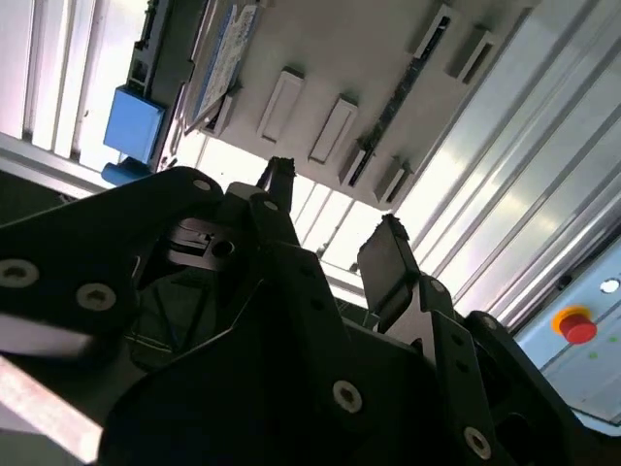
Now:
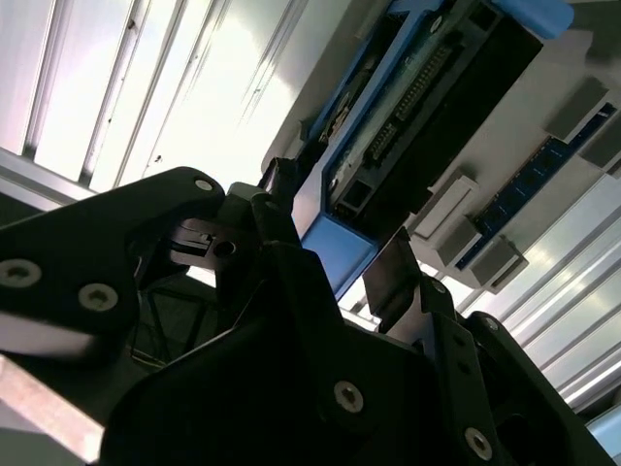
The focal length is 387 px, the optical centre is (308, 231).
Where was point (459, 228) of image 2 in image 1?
[353, 151]
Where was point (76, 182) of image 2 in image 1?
[21, 141]
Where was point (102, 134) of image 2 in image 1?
[35, 95]
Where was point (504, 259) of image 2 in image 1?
[394, 175]
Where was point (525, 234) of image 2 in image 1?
[416, 153]
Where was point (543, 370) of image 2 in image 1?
[469, 288]
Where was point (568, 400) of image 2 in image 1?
[499, 317]
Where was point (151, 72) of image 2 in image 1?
[65, 35]
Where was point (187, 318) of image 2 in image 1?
[191, 304]
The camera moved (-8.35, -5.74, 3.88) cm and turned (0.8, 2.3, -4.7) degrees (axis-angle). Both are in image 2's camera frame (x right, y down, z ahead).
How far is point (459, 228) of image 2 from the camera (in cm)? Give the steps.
Match in image 1: (353, 151)
Lens distortion: small
Corrected for the turn = (353, 151) rotated by (-0.8, -2.3, 4.7) degrees = (343, 160)
Disparity in x = 343 - 459 = -116 px
Pixels from centre = 343 - 308 = 35 px
Depth = (focal length * move right - pixels from centre * move ahead) / disparity = (387 * (-8.35) - 35 * 3.88) / (-116) = (-3231.45 - 135.8) / (-116) = -3367.25 / (-116) = 29.0 cm
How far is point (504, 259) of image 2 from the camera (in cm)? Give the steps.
Match in image 1: (394, 175)
Lens distortion: small
Corrected for the turn = (394, 175) rotated by (-0.8, -2.3, 4.7) degrees = (382, 187)
Disparity in x = 382 - 504 = -122 px
Pixels from centre = 382 - 308 = 74 px
Depth = (focal length * move right - pixels from centre * move ahead) / disparity = (387 * (-8.35) - 74 * 3.88) / (-122) = (-3231.45 - 287.12) / (-122) = -3518.57 / (-122) = 28.8 cm
